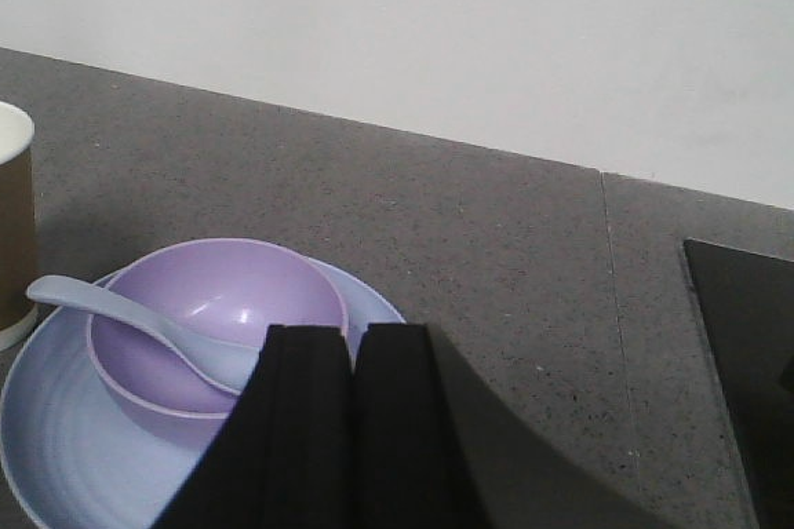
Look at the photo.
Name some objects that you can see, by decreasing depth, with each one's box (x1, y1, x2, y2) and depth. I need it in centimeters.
- purple bowl: [87, 238, 349, 446]; 41.2 cm
- light blue spoon: [26, 276, 259, 395]; 38.7 cm

